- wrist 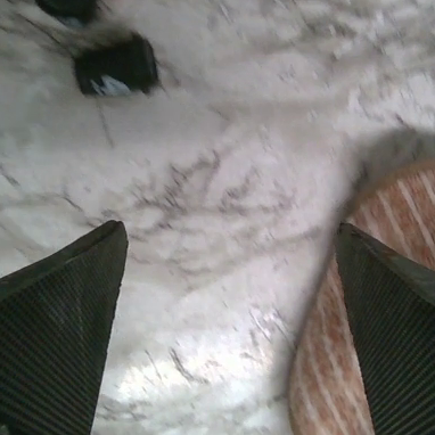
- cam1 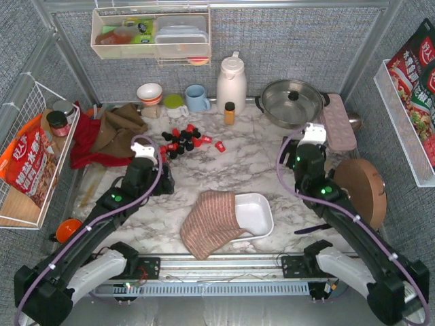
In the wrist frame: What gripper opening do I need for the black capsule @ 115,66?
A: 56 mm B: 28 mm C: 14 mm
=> B
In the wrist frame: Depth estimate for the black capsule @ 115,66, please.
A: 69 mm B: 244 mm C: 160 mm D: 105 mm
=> B
